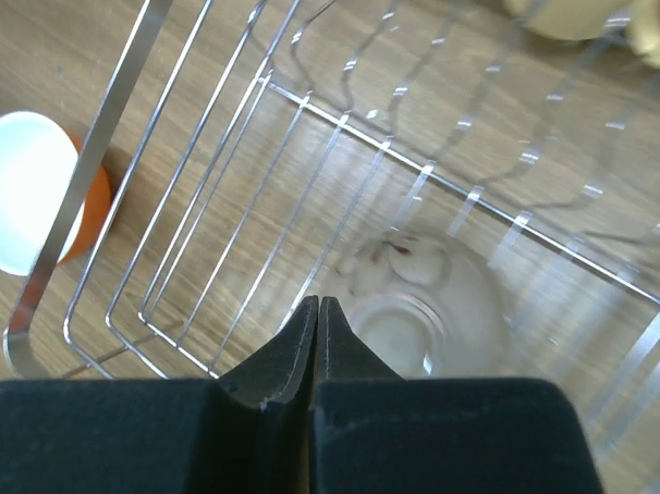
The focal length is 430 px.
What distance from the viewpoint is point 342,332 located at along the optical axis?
10.8 cm

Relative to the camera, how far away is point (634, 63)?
241 mm

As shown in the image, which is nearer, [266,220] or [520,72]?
[520,72]

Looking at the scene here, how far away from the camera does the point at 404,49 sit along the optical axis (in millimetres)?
280

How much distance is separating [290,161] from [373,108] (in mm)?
69

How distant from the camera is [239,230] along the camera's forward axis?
0.317m

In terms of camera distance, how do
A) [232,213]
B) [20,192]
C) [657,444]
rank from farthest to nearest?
[20,192] > [232,213] > [657,444]

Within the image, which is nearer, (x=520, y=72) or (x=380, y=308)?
(x=380, y=308)

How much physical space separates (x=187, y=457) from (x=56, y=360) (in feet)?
1.398

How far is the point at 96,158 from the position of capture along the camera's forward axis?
22.3 centimetres

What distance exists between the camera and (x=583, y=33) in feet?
0.714

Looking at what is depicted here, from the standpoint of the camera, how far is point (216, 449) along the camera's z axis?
3.8 cm

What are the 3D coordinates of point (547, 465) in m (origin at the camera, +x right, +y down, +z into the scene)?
(0.015, 0.015, 0.029)

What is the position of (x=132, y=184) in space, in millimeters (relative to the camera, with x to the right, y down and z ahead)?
(-161, -51, 349)

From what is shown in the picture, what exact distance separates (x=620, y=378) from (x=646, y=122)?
14.9 centimetres

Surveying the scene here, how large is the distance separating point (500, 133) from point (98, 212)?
11.48 inches

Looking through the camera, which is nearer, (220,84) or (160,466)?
(160,466)

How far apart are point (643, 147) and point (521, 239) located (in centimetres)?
8.4

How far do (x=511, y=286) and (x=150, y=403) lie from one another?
263 millimetres

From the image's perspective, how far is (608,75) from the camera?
0.245 m

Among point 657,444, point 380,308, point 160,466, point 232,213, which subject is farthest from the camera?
point 232,213

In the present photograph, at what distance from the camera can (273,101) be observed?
0.309m

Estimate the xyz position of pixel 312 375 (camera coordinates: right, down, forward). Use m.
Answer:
(-0.004, 0.026, 0.087)
